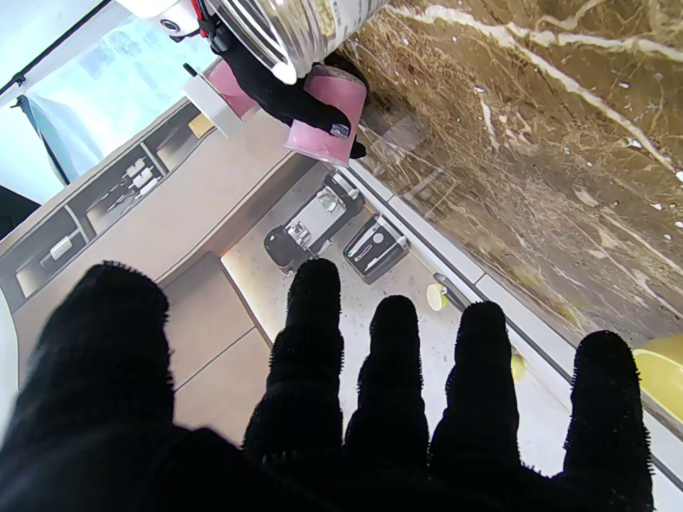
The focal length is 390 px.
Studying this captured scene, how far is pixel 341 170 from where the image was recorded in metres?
0.815

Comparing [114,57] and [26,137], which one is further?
[26,137]

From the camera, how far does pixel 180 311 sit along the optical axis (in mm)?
854

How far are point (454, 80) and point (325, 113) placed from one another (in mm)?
129

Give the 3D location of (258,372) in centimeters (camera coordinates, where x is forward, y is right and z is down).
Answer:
(74.3, -15.5, 22.0)

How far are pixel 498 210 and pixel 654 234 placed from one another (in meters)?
0.147

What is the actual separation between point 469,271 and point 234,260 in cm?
50.5

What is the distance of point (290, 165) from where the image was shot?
0.884 m

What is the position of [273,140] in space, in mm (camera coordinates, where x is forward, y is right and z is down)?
(916, -155, -268)

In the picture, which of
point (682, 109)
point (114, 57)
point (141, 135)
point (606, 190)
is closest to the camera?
point (682, 109)

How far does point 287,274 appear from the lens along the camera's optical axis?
0.806m

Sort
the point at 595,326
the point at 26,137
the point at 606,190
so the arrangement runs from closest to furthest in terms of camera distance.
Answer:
the point at 606,190
the point at 595,326
the point at 26,137

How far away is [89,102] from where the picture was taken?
2.956m

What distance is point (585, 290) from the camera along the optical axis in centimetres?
31.0

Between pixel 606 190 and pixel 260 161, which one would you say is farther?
pixel 260 161

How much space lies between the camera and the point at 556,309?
1.325ft

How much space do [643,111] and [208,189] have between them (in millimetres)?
900

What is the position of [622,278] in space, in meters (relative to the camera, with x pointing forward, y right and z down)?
(0.250, 0.190, 0.015)

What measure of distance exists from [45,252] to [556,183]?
4.006 feet

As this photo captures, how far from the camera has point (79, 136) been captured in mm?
3131

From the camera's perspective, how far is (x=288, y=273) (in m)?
0.806

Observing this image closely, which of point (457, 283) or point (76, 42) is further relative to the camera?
point (76, 42)

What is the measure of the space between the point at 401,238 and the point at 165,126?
78.0cm
